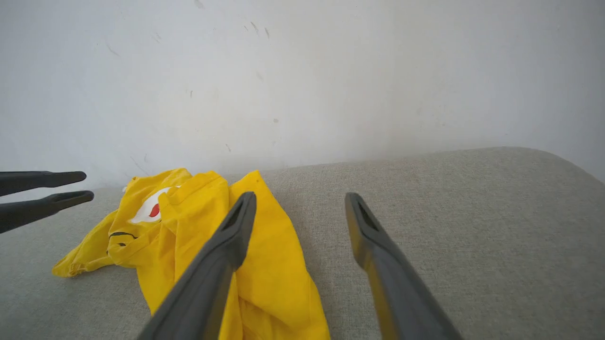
**Question:** Determine whether the pale wall located at (x=302, y=71) is located at a distance greater than 27 centimeters from the camera. Answer in JSON.
**Answer:** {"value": true}

**Question:** Determine whether the spot at (x=289, y=132) is located at a distance greater than 60 centimeters from the camera. Answer in JSON.
**Answer:** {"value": false}

**Question:** Determine whether the spot at (x=347, y=286) is located at a distance greater than 8 centimeters from the camera. Answer in JSON.
**Answer:** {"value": true}

**Question:** Determine whether the spot at (x=107, y=165) is located at a distance greater than 100 centimeters from the camera. Answer in JSON.
**Answer:** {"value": false}

**Question:** Determine whether the spot at (x=368, y=245) is located at a distance greater than 4.5 centimeters from the camera. Answer in JSON.
**Answer:** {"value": true}

